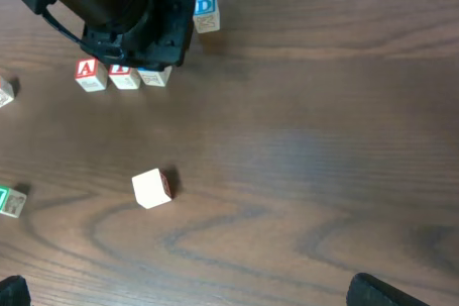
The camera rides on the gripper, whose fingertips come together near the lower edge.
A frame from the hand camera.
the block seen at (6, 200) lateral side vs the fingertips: Left
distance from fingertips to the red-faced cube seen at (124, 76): 36 cm
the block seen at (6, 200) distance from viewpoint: 39 cm
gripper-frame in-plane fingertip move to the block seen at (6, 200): Left 21 cm, down 11 cm
